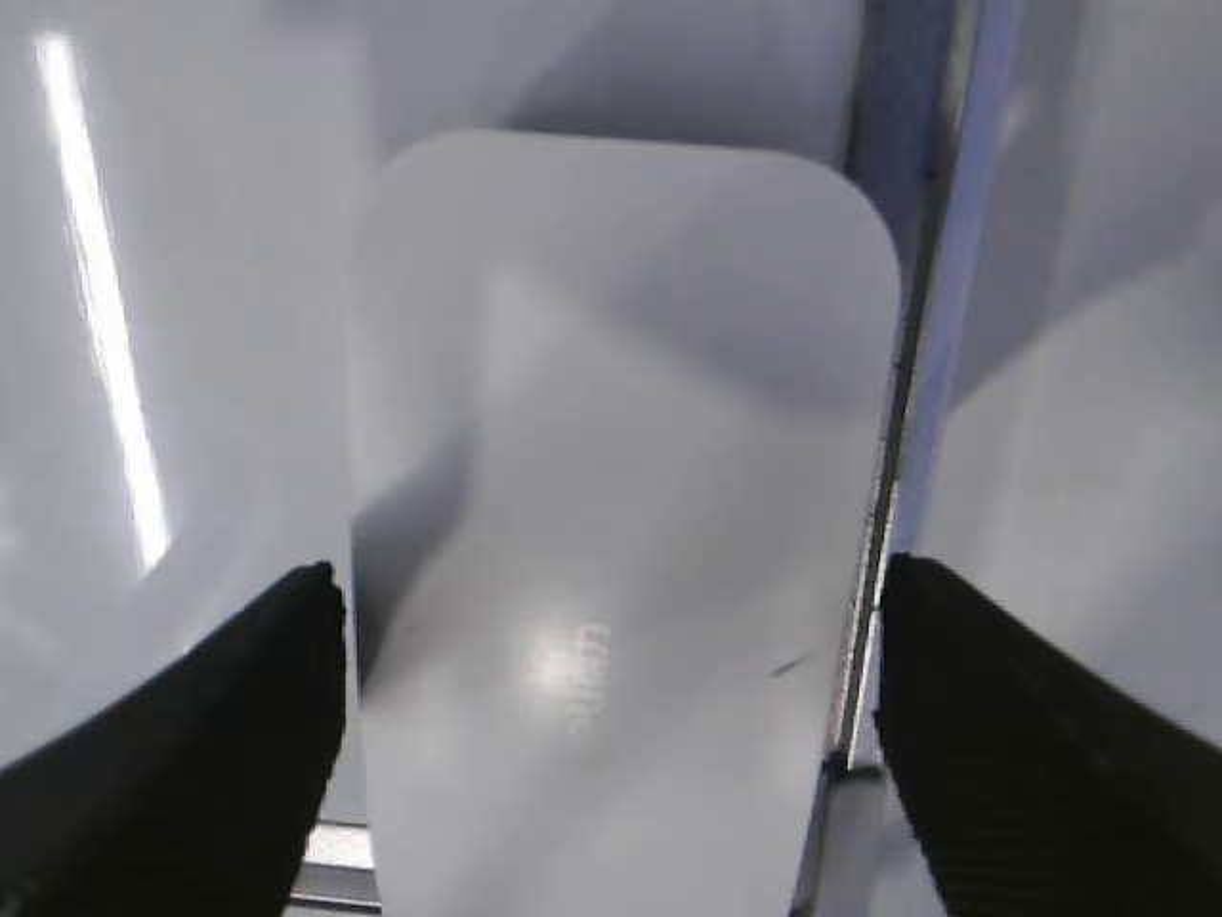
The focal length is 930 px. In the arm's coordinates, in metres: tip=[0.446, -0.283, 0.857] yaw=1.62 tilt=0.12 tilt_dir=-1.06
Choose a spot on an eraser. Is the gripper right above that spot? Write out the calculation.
Eraser: pixel (611, 537)
Where the gripper would land: (606, 619)
Gap right in the picture ≈ 0.001 m
Gap up in the picture ≈ 0.017 m
Picture right, in the arm's axes = (cos(yaw), sin(yaw)) = (cos(1.62), sin(1.62)) = (-0.049, 0.999)
Picture up, in the arm's axes = (-sin(yaw), cos(yaw)) = (-0.999, -0.049)
Move = gap right × picture right + gap up × picture up = 0.001 × (-0.049, 0.999) + 0.017 × (-0.999, -0.049) = (-0.017, 0.000) m
New position = tip + move = (0.446, -0.283) + (-0.017, 0.000) = (0.429, -0.283) m
Length of the move = √((-0.017)² + 0.000²) = 0.017 m
Lined up (within 0.02 m)? 0.017 < 0.02, so yes
